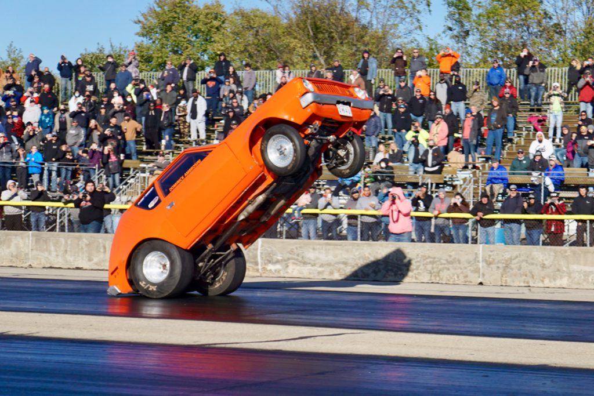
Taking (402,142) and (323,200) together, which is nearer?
(323,200)

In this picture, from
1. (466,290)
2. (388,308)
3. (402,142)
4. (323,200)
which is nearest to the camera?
(388,308)

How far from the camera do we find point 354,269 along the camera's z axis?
18641 millimetres

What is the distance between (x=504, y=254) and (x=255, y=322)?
7.25 m

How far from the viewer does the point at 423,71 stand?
94.2 ft

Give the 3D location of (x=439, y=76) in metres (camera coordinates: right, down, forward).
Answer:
(4.23, -3.60, 29.00)

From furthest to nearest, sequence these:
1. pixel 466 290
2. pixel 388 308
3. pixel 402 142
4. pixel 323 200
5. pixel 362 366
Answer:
1. pixel 402 142
2. pixel 323 200
3. pixel 466 290
4. pixel 388 308
5. pixel 362 366

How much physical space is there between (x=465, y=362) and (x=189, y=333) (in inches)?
122

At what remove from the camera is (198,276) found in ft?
47.0

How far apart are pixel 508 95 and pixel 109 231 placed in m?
11.4

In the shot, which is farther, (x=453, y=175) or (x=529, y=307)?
(x=453, y=175)

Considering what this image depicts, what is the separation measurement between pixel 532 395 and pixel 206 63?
213 feet

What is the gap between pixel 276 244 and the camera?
19203mm

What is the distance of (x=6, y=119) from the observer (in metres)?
31.5

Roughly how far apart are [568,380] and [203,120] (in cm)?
2256

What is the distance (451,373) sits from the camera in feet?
28.3

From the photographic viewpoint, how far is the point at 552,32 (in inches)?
2019

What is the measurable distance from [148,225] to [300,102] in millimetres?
3041

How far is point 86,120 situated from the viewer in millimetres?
28594

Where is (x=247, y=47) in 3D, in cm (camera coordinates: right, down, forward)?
(-322, -978, 6362)

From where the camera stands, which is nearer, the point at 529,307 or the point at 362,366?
the point at 362,366

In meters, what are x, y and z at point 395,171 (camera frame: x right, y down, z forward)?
(2.40, -0.65, 23.92)

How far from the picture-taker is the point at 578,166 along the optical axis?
77.0ft
